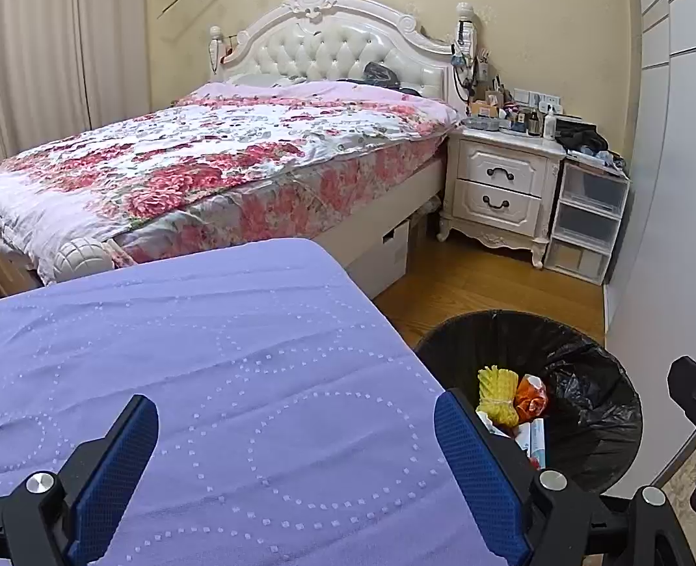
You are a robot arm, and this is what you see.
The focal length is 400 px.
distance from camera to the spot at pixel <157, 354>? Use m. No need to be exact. 0.3 metres
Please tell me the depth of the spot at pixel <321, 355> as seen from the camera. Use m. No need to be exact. 0.3 metres
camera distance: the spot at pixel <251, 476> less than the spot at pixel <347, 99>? yep
